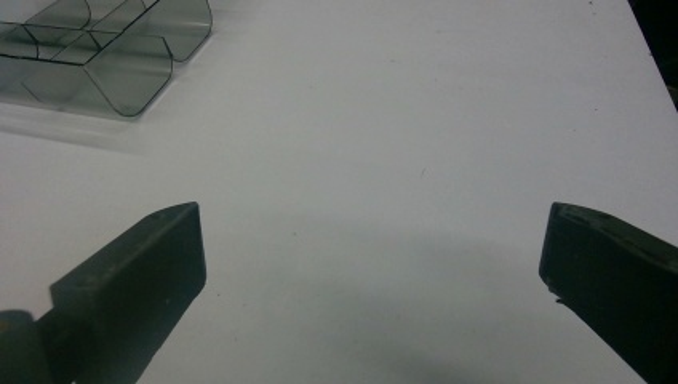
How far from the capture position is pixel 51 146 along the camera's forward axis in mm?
207

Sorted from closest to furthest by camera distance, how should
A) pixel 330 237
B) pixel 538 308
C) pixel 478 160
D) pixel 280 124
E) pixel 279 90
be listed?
pixel 538 308
pixel 330 237
pixel 478 160
pixel 280 124
pixel 279 90

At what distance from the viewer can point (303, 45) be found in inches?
10.11

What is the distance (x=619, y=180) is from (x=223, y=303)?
0.616ft

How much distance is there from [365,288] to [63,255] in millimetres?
139

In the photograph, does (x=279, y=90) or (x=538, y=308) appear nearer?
(x=538, y=308)

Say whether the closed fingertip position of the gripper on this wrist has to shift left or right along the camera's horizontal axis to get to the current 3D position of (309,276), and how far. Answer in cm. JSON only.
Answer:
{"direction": "left", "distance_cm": 2.1}

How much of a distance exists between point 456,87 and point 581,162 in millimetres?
81

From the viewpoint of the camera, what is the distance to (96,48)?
24.1 cm

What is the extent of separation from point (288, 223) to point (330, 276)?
3.3 cm

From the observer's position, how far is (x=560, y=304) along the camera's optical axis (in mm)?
130

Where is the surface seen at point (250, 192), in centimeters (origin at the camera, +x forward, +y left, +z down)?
(17.4, 4.4, 0.1)

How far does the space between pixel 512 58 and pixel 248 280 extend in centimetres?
21.5

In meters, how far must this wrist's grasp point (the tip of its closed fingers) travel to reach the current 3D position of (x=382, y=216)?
0.05

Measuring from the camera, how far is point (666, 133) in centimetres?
17.9

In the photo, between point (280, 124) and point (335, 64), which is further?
point (335, 64)

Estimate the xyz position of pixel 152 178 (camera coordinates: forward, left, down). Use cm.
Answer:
(18.5, 9.9, -0.7)

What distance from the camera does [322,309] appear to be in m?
0.14

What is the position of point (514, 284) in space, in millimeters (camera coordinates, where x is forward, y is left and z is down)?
(136, -69, 36)

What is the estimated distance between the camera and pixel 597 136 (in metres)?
0.18

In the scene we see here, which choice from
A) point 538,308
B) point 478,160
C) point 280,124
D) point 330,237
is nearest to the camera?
point 538,308

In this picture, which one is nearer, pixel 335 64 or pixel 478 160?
pixel 478 160

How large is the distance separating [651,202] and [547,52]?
0.407 feet

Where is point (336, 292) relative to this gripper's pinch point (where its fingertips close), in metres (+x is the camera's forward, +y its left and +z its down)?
(0.027, 0.010, 0.034)

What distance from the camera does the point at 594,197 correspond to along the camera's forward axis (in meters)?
0.16

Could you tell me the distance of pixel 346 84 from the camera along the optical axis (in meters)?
0.22

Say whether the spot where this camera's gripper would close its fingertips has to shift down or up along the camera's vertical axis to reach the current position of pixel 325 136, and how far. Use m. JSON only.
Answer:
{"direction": "up", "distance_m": 0.037}
